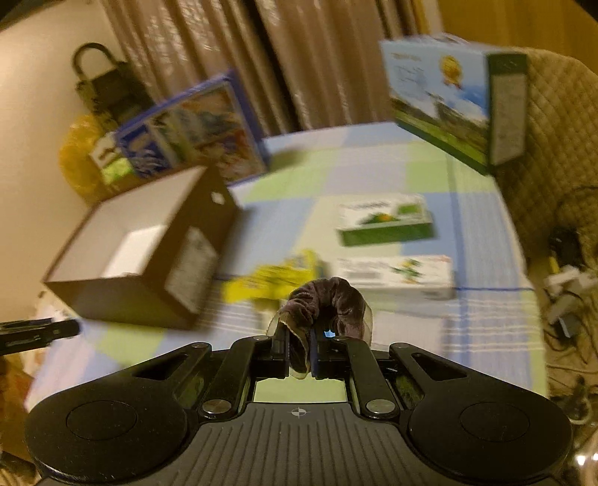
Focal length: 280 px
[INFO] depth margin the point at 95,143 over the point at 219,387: 1.18 m
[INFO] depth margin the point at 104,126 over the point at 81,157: 0.19 m
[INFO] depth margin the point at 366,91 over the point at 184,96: 0.90 m
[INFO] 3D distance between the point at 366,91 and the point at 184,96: 1.25 m
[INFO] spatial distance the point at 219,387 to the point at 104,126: 2.08 m
